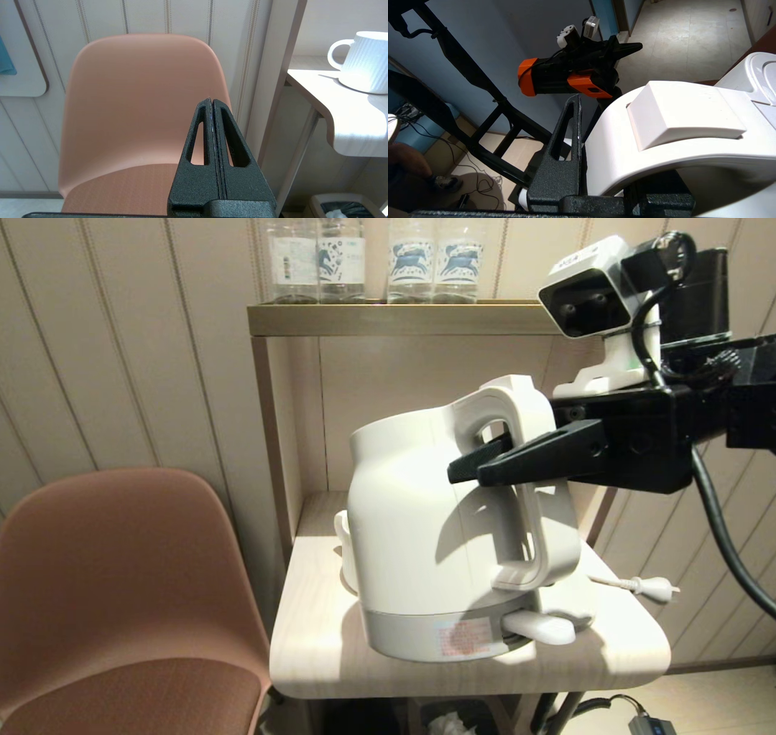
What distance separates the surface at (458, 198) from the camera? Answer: 1.49 m
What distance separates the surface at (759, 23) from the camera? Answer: 1.43 m
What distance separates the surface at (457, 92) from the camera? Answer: 1.48 m
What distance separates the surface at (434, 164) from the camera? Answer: 1.62 m
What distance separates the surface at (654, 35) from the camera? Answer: 2.18 m
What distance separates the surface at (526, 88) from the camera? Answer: 0.70 m
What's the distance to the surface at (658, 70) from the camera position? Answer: 1.72 m
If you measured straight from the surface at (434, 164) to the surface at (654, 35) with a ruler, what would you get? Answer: 2.46 m
